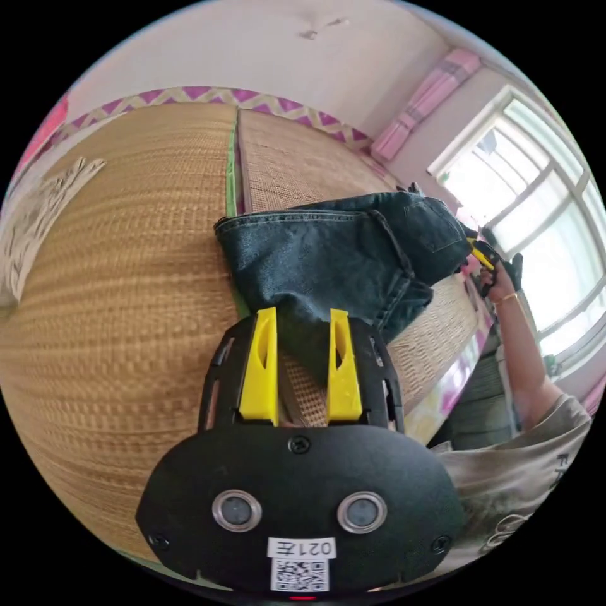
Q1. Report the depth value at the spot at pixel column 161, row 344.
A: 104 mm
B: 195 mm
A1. B

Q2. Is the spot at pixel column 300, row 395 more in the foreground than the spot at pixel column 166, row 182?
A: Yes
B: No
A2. A

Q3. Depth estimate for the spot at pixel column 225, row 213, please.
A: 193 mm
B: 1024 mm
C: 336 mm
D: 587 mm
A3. C

